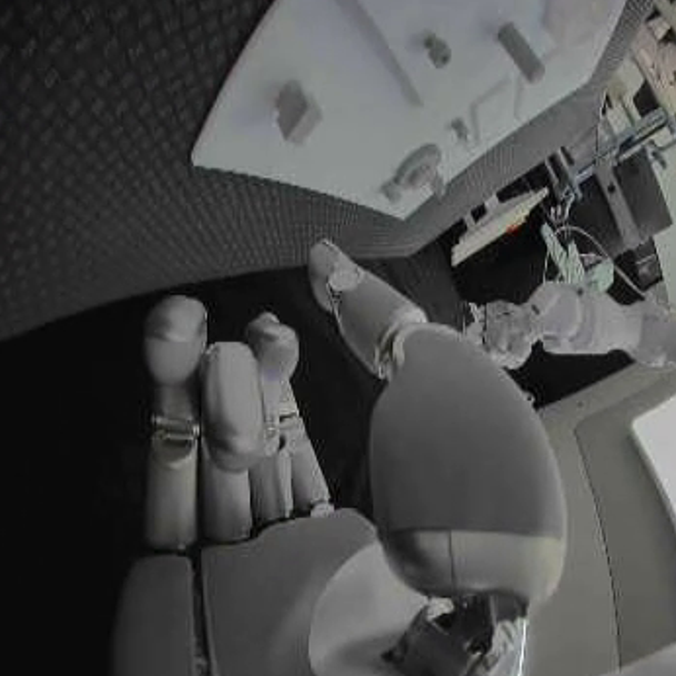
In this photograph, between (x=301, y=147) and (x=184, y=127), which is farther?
(x=301, y=147)

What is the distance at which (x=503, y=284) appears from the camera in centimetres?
274.8

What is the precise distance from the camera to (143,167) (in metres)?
0.118

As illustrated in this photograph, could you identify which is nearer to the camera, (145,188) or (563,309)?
(145,188)

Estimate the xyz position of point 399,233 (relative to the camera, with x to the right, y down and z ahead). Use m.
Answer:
(0.132, -0.181, 0.545)

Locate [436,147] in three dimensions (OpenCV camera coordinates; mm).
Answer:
(113, -177, 265)

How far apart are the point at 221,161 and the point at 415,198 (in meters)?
0.326

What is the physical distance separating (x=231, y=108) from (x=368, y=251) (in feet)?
1.418

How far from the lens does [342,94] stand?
0.146 meters

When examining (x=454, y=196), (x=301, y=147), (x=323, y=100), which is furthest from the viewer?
(x=454, y=196)

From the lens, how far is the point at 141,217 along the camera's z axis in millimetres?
144

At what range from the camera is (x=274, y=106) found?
12.9 centimetres

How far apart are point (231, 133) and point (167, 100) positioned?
4.0 centimetres

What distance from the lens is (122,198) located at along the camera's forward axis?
12.3 cm

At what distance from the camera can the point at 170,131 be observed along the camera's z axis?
0.113 m

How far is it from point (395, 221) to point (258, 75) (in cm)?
38.2

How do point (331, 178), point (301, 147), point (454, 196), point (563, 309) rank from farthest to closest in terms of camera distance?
point (454, 196) > point (563, 309) > point (331, 178) > point (301, 147)

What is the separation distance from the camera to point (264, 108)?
12.7cm

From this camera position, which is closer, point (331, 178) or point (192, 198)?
point (192, 198)

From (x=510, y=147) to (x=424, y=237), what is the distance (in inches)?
13.92

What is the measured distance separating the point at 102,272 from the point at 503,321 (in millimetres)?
600

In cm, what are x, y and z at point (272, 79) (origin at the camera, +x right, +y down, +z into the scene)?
(-3.4, -11.1, 11.3)

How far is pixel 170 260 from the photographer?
0.640ft
